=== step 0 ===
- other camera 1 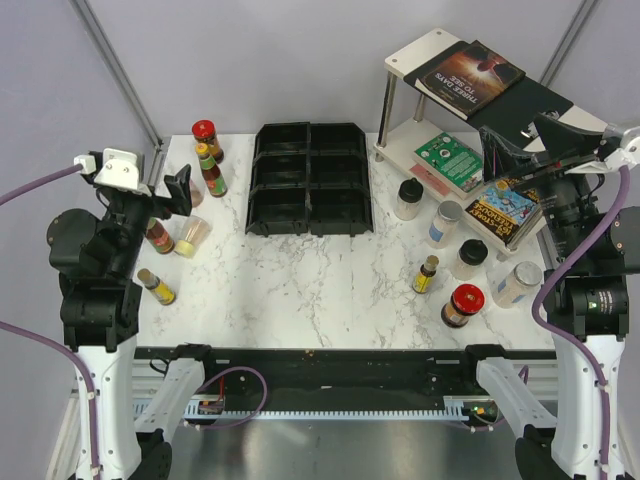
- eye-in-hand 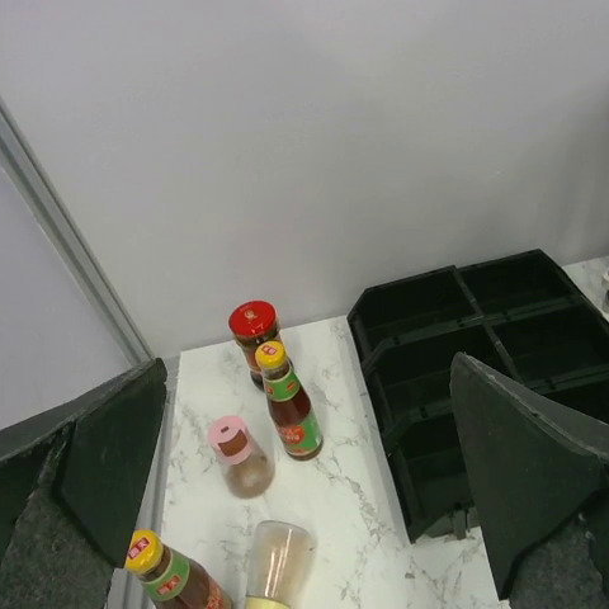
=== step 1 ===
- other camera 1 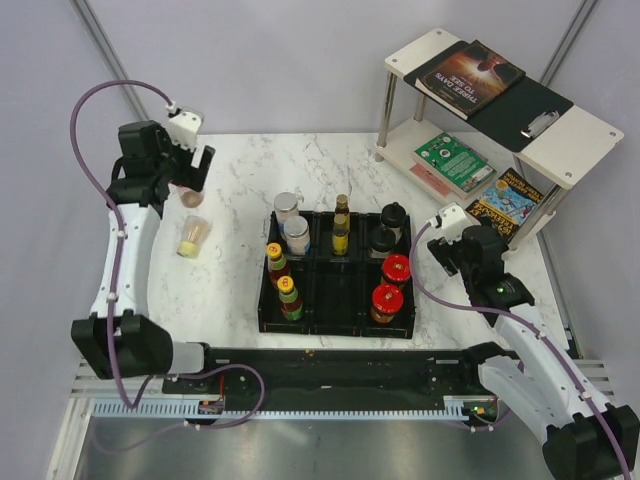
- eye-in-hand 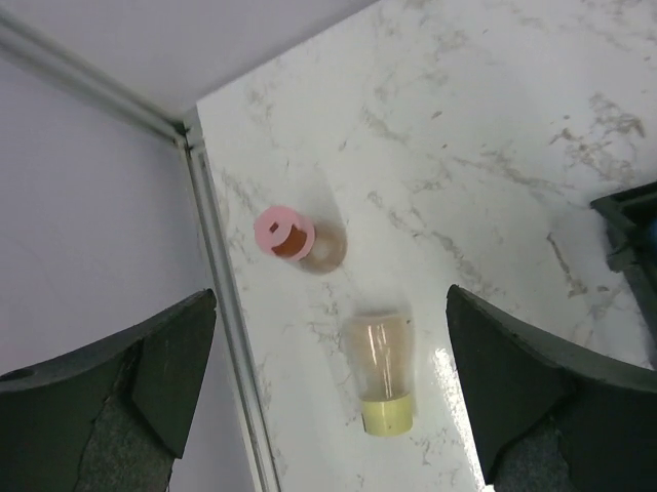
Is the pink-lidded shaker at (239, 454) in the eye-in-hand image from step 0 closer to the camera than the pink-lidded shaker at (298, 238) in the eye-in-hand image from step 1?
no

